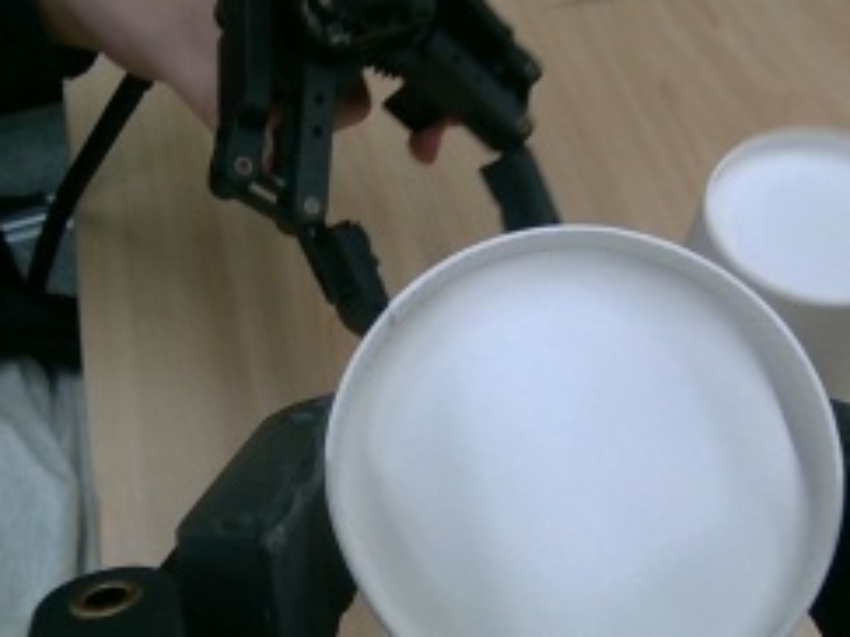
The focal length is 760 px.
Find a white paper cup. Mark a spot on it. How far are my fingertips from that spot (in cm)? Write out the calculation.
Where the fingertips would meet: at (565, 453), depth ≈ 11.2 cm
White paper cup: at (585, 453), depth ≈ 8.4 cm
Forward = object depth - fingertip depth = 8.4 - 11.2 = -2.8 cm
Right of the fingertips ≈ 0.0 cm
Down from the fingertips ≈ -0.2 cm
Distance = √(forward² + right² + down²) = √((-2.8)² + 0.0² + (-0.2)²) = 2.8 cm
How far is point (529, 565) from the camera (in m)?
0.08
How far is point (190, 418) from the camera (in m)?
0.37
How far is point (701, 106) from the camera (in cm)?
44.9
